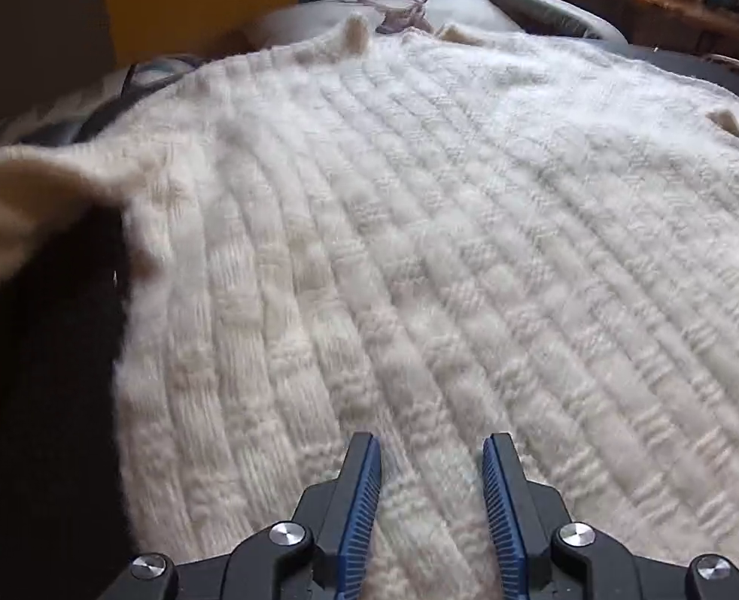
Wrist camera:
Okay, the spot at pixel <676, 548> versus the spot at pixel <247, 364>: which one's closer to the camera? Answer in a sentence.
The nearer to the camera, of the spot at pixel <676, 548> and the spot at pixel <247, 364>, is the spot at pixel <676, 548>.

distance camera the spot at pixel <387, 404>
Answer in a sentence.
The range from the camera to the spot at pixel <387, 404> is 12.4cm.

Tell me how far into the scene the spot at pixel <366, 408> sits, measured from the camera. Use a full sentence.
The distance from the camera to the spot at pixel <366, 408> comes out to 12.4cm.

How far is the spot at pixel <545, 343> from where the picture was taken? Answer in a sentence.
Along the camera's viewing axis, the spot at pixel <545, 343> is 13.6cm out.

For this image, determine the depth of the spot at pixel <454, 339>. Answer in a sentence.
The spot at pixel <454, 339> lies at roughly 13.7cm from the camera.

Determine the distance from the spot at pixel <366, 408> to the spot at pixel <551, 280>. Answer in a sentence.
Measured in 3D, the distance from the spot at pixel <366, 408> to the spot at pixel <551, 280> is 8.0cm.

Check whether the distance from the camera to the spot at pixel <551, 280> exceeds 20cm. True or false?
False

